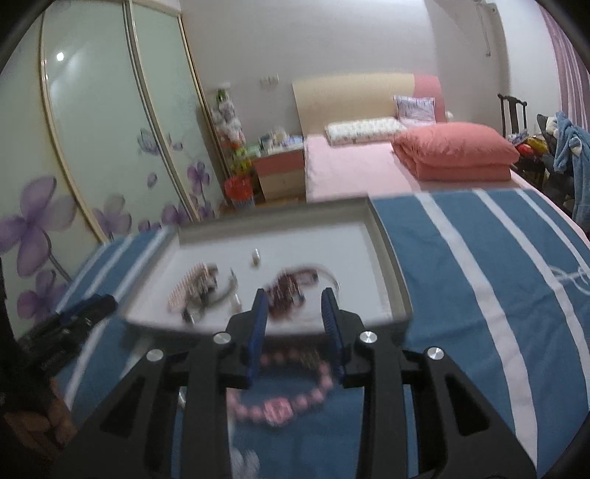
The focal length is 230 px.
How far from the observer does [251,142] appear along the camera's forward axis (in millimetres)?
2111

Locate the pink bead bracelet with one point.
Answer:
(284, 391)

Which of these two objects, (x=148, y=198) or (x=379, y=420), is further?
(x=148, y=198)

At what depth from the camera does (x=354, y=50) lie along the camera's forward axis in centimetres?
149.4

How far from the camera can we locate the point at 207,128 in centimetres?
193.4

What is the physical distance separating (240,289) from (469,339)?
0.255m

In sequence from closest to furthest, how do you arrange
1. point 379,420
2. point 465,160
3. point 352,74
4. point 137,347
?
point 379,420
point 137,347
point 465,160
point 352,74

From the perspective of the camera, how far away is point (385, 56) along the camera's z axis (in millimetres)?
1484

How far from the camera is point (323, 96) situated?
69.29 inches

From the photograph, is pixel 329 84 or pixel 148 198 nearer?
pixel 148 198

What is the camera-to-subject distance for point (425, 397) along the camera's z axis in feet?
0.166

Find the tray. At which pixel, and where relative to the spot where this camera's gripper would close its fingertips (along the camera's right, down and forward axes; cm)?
(391, 254), offset (10.0, -2.2, 9.2)

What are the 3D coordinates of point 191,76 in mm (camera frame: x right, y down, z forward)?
(-994, -1597, 1601)

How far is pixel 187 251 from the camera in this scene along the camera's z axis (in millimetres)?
357

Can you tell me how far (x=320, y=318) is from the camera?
0.208 metres

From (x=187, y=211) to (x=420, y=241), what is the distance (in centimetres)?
168.4

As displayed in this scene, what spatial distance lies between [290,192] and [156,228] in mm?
1228

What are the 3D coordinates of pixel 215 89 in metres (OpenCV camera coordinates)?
(-0.739, -1.429, 1.708)

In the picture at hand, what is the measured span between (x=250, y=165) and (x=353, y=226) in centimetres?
190.3
